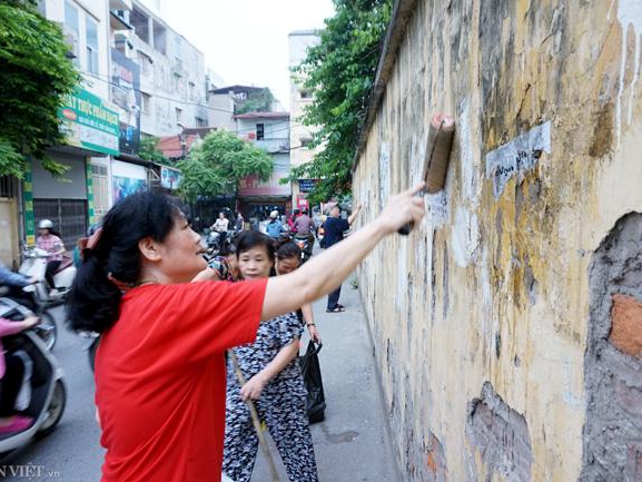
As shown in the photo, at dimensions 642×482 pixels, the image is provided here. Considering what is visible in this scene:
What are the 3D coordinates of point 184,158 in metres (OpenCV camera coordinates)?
(-8.28, -4.98, 28.33)

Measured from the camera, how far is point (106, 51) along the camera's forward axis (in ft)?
51.8

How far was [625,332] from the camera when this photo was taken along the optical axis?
0.72 m

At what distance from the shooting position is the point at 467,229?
4.89ft

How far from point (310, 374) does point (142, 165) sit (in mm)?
18110

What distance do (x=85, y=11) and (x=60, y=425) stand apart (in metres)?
14.6

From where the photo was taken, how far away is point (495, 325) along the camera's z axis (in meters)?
1.24

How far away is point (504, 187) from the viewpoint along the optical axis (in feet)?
3.87

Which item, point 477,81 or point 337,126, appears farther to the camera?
point 337,126

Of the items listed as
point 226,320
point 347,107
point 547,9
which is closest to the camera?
point 547,9

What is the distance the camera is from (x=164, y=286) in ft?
4.29

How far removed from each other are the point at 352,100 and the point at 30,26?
6.33 meters

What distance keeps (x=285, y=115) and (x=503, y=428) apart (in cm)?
3173

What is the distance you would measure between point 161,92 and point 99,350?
3035cm

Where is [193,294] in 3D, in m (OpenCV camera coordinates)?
(-0.34, 0.14, 1.24)

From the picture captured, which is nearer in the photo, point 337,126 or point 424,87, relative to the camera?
point 424,87

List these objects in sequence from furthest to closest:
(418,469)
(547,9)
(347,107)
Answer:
(347,107)
(418,469)
(547,9)

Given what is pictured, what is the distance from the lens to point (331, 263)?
1.22 meters

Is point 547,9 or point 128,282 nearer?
point 547,9

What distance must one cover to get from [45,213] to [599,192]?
13962mm

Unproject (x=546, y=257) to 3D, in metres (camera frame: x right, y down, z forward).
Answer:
(0.46, 0.03, 0.94)

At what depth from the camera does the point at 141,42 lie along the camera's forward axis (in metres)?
25.8

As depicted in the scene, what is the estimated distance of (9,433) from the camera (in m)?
3.22
